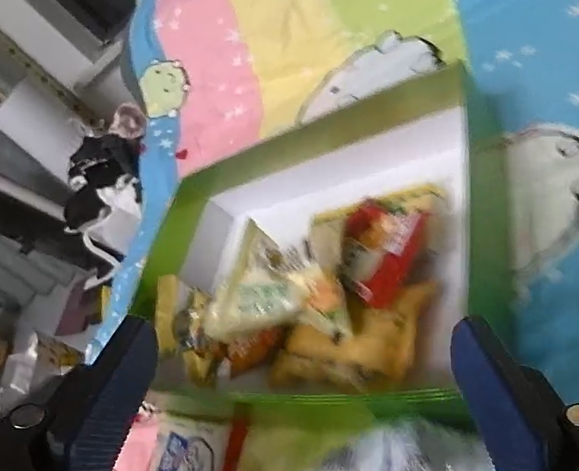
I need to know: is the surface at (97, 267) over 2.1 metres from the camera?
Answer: no
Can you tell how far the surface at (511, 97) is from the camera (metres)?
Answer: 0.31 metres
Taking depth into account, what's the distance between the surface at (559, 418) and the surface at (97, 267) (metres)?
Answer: 1.55 metres
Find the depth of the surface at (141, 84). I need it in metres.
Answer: 0.61 metres
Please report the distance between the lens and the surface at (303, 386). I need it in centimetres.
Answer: 27 centimetres
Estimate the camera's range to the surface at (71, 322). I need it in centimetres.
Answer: 162 centimetres
